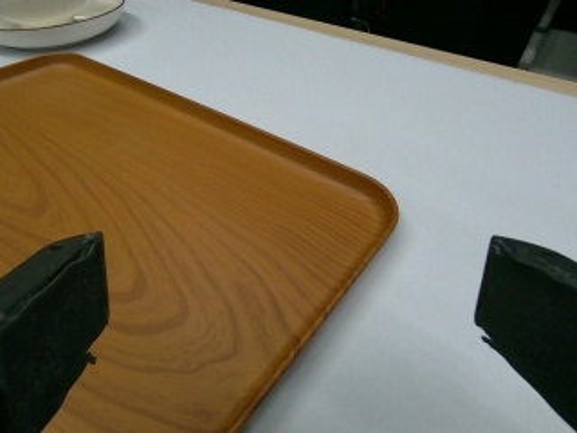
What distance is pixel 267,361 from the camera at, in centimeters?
Close to 16.9 centimeters.

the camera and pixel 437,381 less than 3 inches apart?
No

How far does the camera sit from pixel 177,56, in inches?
Approximately 16.0 inches.

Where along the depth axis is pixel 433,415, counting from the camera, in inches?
Depth: 6.3 inches.

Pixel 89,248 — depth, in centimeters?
Looks like 7.5 centimeters.

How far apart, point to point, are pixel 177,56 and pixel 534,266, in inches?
My estimate is 16.1 inches.

